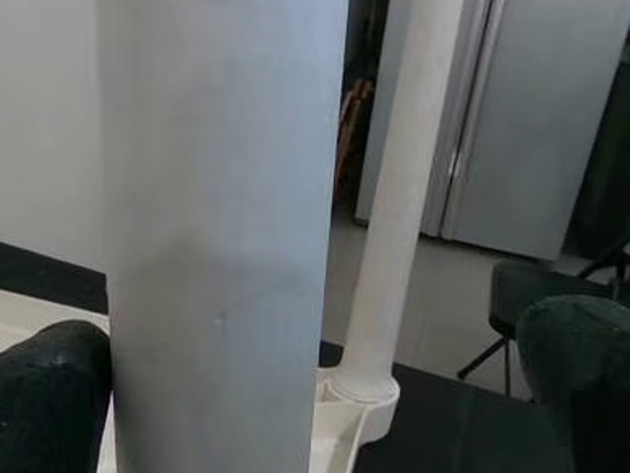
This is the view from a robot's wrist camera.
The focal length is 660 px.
depth at the spot at pixel column 582, row 431 = 8 cm
the spot at pixel column 232, row 251 depth (from camera) = 8 cm
the spot at pixel column 243, row 80 z distance from camera = 7 cm
3D distance between the spot at pixel column 271, row 277 and the spot at pixel column 109, row 78 = 3 cm
camera depth of the spot at pixel column 553, row 316 = 10 cm
